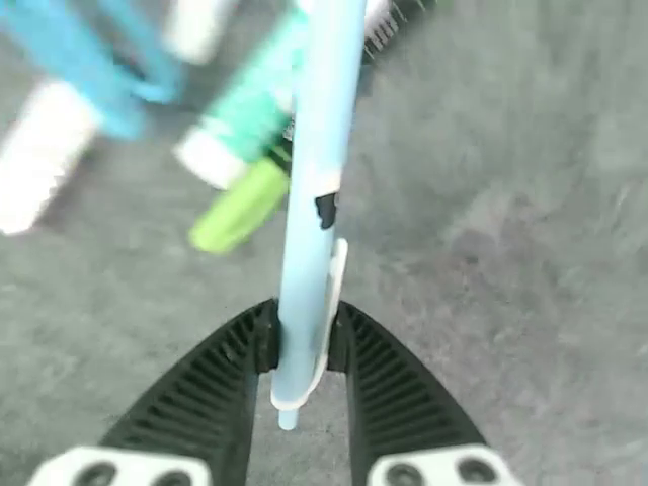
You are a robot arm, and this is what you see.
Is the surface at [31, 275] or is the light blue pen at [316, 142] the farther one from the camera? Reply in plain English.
Depth comparison of the surface at [31, 275] and the light blue pen at [316, 142]: the farther is the surface at [31, 275].
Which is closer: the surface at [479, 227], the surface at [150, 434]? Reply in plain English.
Depth-wise, of the surface at [479, 227] and the surface at [150, 434], the nearer is the surface at [150, 434].
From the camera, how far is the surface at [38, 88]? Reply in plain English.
The range from the camera to the surface at [38, 88] is 154 mm.
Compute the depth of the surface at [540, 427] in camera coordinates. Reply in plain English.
In camera coordinates, the surface at [540, 427] has a depth of 202 mm.
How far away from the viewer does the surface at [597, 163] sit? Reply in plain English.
By my estimate, the surface at [597, 163] is 172 mm from the camera.
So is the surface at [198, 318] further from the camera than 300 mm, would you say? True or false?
false
